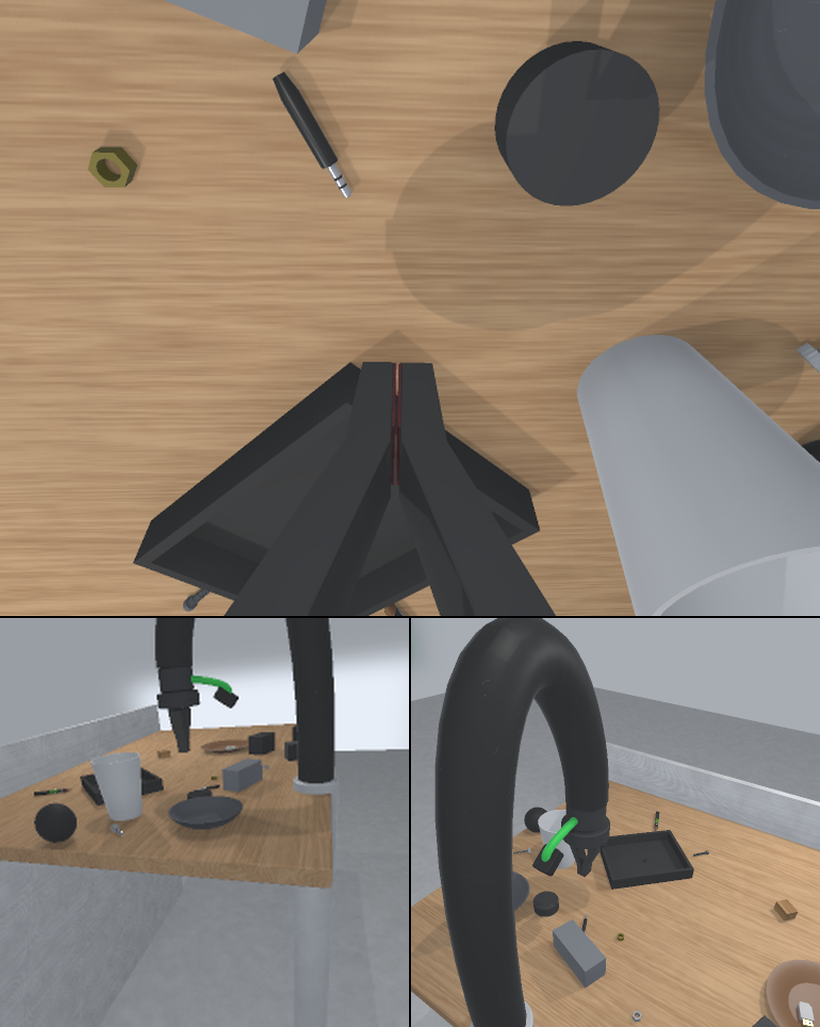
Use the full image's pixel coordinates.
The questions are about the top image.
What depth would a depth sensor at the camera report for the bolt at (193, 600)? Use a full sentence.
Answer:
The estimated depth of the bolt at (193, 600) from the camera is 36.1cm.
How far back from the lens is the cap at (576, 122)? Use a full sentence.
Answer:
From the viewpoint of this photo, the cap at (576, 122) is 15.8cm away.
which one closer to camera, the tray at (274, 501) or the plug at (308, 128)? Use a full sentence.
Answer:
Of the two, the tray at (274, 501) and the plug at (308, 128), the one nearest the camera is the plug.
